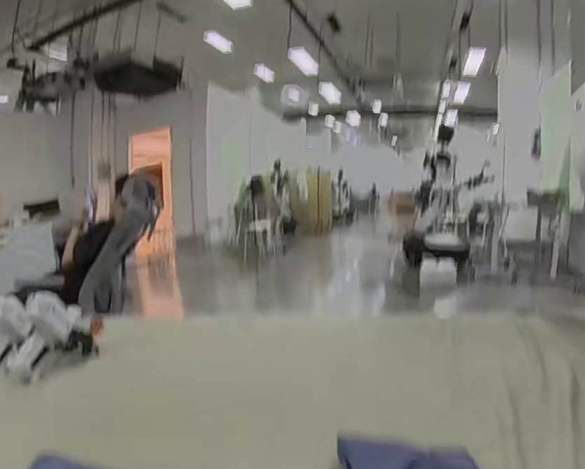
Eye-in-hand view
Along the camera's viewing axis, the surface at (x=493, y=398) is 0.51 m out.
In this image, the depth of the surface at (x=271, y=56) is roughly 7.53 m.
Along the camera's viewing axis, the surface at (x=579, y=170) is 3.22 m out.
